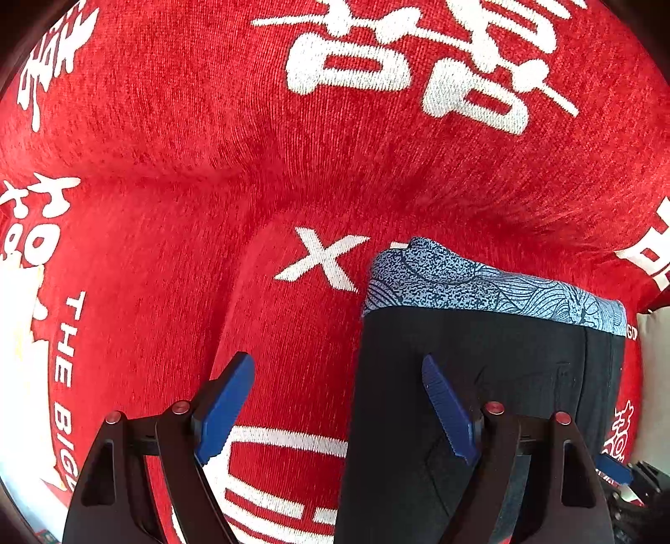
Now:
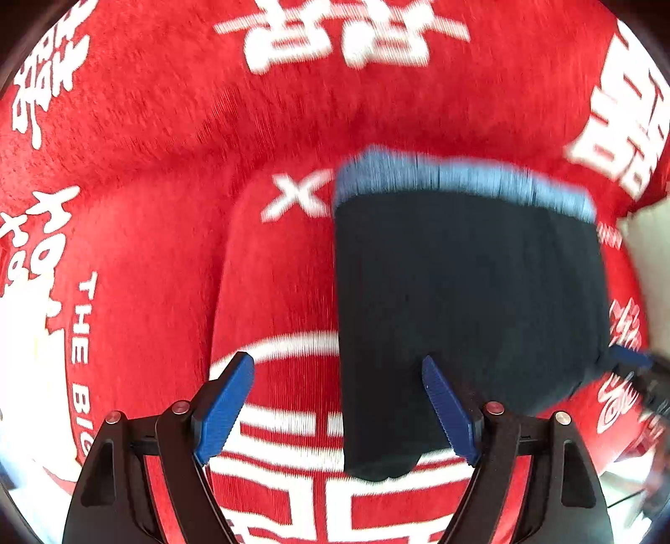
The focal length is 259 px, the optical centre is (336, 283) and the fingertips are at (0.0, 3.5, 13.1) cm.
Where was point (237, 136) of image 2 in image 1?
[260, 168]
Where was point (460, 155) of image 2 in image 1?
[513, 240]
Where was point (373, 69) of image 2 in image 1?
[454, 124]
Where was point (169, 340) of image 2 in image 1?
[154, 396]
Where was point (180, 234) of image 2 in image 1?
[180, 269]
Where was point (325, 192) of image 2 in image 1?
[355, 263]
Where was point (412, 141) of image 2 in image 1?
[467, 218]
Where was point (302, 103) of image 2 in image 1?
[350, 146]
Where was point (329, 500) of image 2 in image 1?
out of view
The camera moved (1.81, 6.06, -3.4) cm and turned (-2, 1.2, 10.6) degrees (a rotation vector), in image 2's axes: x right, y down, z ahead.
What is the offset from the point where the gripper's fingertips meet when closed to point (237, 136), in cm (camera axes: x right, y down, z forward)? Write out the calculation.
Same point in image 1: (260, 168)
Lens distortion: too large to triangulate
Depth by eye: about 21.2 cm
Right of the camera: about -9.8 cm
Down from the camera: about -14.6 cm
Offset = (right, down, depth) - fingertips = (-9.8, -14.6, 21.2) - (0.0, 3.5, 13.1) = (-9.8, -18.1, 8.1) cm
Would closing now pinch that exact spot? no
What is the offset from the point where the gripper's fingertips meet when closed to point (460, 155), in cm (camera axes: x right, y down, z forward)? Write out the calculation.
Same point in image 1: (513, 240)
Lens distortion: too large to triangulate
Depth by eye: about 23.8 cm
Right of the camera: about 13.8 cm
Down from the camera: about -14.3 cm
Offset = (right, down, depth) - fingertips = (13.8, -14.3, 23.8) - (0.0, 3.5, 13.1) = (13.8, -17.8, 10.7) cm
Would closing now pinch that exact spot? no
